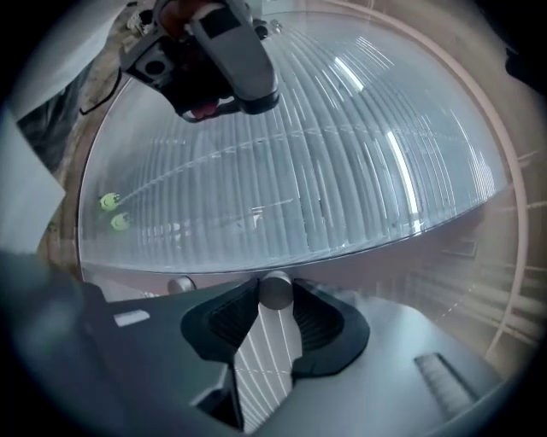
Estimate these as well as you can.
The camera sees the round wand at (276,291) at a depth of 10.5 cm.
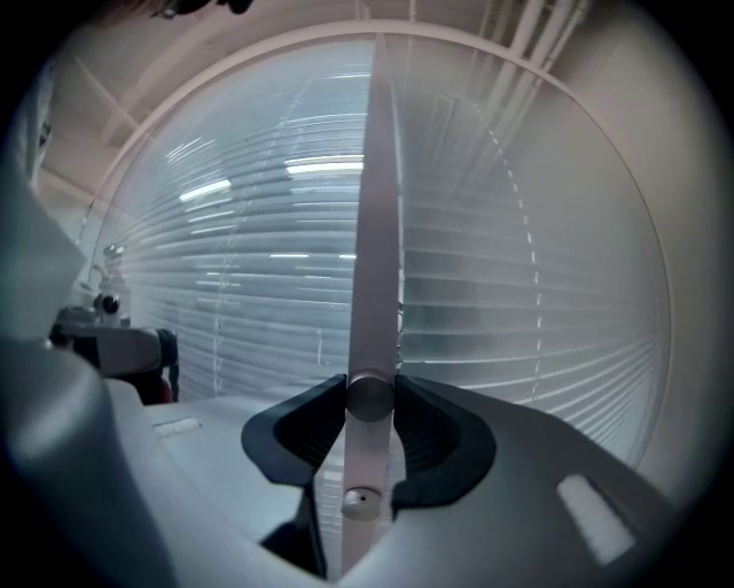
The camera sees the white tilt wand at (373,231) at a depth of 11.2 cm.
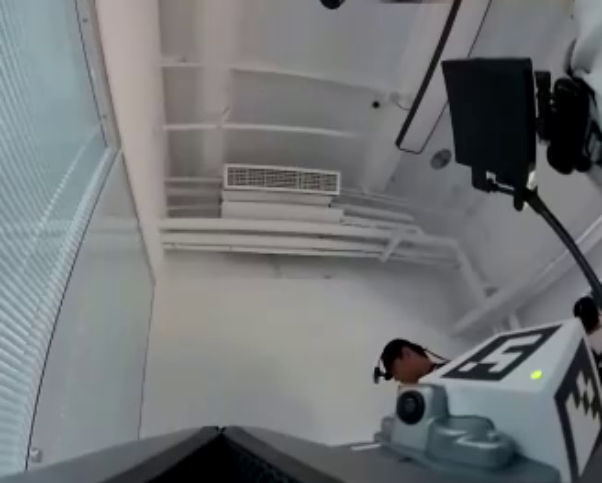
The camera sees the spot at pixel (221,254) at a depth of 228.4 cm.
